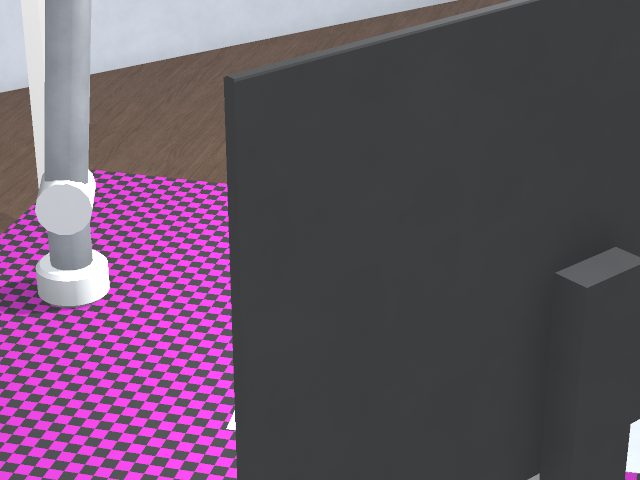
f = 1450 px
I'd like the distance from the camera to the spot at column 458, row 195. Use metres.
Answer:
I'd estimate 0.78 meters.
Which is at less depth: the spot at column 538, row 138 or the spot at column 2, row 88?
Answer:
I'd say the spot at column 538, row 138.
Quick one: depth of the spot at column 80, row 81? Use metres.
Answer:
Approximately 1.33 meters.
Estimate depth: the spot at column 612, row 55. Use metres.
Answer:
I'd estimate 0.83 meters.
Find the distance between the spot at column 40, row 3 and the camera. Use metres.
Answer:
Roughly 2.72 meters.
please estimate depth for the spot at column 103, row 203
Use metres.
Answer:
It's about 1.63 meters away.
The spot at column 458, row 195 is how far from the spot at column 40, row 3? Use metres.
Answer:
It comes to 2.08 meters.
Estimate the true distance between the spot at column 538, row 138 and the spot at column 80, row 81. Use metres.
Answer:
Looks like 0.63 meters.
